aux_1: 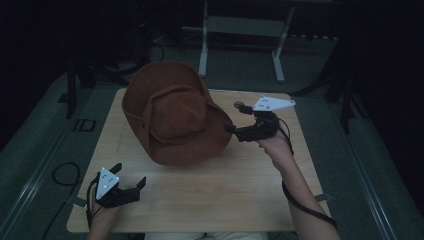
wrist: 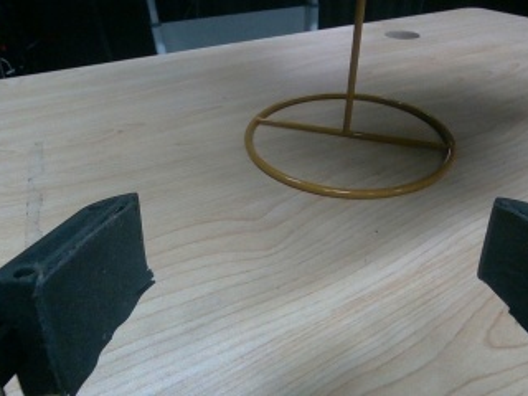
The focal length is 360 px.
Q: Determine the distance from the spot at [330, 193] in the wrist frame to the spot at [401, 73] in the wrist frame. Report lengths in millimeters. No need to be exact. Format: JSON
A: {"answer_mm": 242}
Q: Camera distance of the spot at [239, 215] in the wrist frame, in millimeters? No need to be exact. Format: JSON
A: {"answer_mm": 217}
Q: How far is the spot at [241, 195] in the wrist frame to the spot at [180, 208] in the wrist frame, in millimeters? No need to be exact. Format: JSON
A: {"answer_mm": 39}
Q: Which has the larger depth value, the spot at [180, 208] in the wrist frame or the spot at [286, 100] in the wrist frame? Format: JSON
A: {"answer": "spot at [286, 100] in the wrist frame"}
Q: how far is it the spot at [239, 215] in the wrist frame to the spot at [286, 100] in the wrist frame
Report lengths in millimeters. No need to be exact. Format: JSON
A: {"answer_mm": 174}
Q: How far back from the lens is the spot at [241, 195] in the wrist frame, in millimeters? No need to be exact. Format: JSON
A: {"answer_mm": 233}
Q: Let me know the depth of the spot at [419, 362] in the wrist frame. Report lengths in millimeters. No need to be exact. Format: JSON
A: {"answer_mm": 139}
